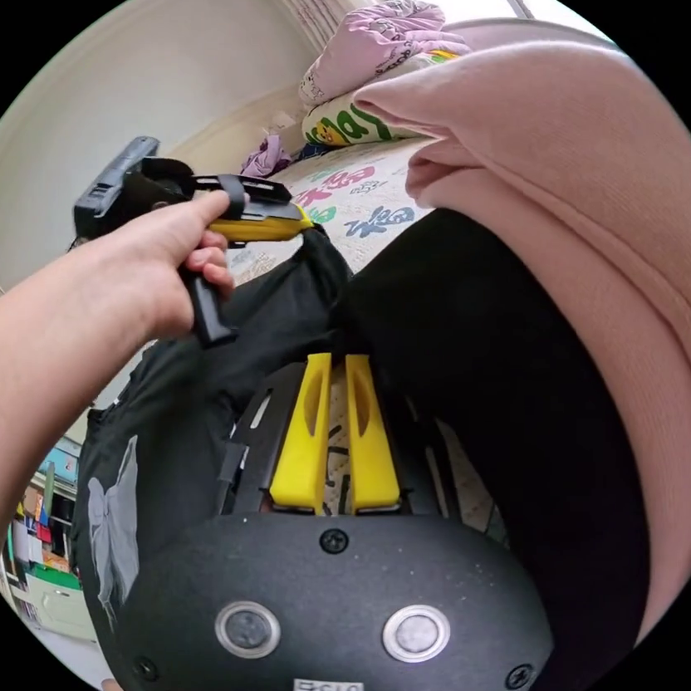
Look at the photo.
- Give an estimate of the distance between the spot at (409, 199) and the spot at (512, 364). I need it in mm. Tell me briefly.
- Between the spot at (409, 199) and the spot at (512, 364), the distance is 315 mm.
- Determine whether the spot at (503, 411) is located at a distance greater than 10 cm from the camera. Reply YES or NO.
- NO.
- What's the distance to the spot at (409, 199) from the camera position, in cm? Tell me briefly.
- From the viewpoint of this photo, the spot at (409, 199) is 29.6 cm away.
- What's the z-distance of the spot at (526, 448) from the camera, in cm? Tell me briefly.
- The spot at (526, 448) is at a depth of 6.1 cm.
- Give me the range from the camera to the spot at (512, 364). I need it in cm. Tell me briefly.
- Relative to the camera, the spot at (512, 364) sits at a depth of 6.9 cm.
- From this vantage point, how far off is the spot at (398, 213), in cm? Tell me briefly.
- The distance from the camera to the spot at (398, 213) is 28.2 cm.
